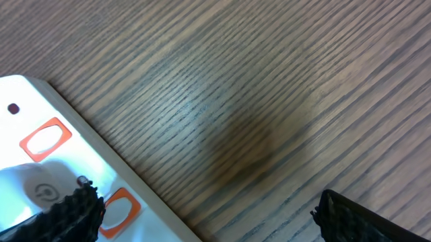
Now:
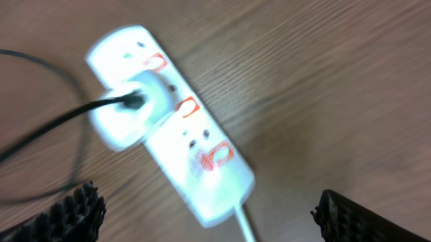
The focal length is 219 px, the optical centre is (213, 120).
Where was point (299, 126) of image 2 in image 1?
[316, 201]
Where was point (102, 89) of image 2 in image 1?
out of view
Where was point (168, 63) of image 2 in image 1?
[72, 134]
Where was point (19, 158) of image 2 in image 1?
out of view
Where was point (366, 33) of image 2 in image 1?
[390, 38]
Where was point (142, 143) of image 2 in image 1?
out of view
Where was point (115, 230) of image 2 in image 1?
out of view
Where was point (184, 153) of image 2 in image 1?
out of view
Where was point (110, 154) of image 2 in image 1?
out of view
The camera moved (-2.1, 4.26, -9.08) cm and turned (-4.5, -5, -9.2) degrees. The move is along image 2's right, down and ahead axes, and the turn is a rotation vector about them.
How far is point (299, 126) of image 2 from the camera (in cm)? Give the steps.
In image 1: (316, 201)
Lens distortion: small
Without the rotation = (316, 201) rotated by (4.5, 5, 9.2) degrees = (323, 202)
Shift in y = 202 − 126 = 76 px
Pixels from centre = 202 − 120 = 82 px
Depth = (focal length × move down − pixels from centre × move ahead) ÷ shift = (219 × 4.26 − 82 × (-9.08)) ÷ 76 = (932.94 − (-744.56)) ÷ 76 = 1677.5 ÷ 76 = 22.1 cm
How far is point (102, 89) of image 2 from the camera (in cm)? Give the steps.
In image 1: out of view, so can't triangulate
Depth by eye ≈ 24.7 cm
